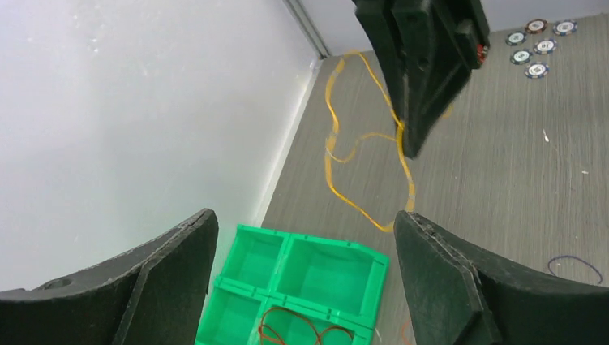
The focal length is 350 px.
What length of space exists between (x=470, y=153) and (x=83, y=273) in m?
0.678

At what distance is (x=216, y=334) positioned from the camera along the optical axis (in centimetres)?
72.7

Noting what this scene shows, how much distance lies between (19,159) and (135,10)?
0.303 metres

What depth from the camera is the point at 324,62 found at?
1.013m

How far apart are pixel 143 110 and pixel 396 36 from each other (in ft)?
1.706

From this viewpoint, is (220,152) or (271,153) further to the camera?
(271,153)

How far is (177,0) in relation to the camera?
672mm

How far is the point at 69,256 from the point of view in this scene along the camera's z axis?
1.749 ft

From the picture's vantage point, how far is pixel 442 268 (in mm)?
96

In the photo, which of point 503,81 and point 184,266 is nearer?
point 184,266

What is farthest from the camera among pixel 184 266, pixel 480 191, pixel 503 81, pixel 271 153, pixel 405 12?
pixel 271 153

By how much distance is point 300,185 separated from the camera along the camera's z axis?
32.41 inches

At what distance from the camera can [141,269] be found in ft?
0.278

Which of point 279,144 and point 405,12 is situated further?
point 279,144

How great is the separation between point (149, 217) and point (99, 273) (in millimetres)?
600

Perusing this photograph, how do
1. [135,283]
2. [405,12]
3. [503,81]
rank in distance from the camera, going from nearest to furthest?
1. [135,283]
2. [405,12]
3. [503,81]

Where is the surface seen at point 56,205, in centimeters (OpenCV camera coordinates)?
(-36.0, 4.8, 51.8)

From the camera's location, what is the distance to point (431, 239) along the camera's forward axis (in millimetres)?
105

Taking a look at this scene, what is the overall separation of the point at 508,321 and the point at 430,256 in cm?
4.1

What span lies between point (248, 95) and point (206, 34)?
0.530 ft

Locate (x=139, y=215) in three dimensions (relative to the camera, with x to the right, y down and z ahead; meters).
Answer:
(-0.287, 0.075, 0.621)

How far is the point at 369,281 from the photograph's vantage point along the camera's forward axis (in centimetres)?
57.7

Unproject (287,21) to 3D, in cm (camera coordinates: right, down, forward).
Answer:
(-4.5, -40.3, 93.7)
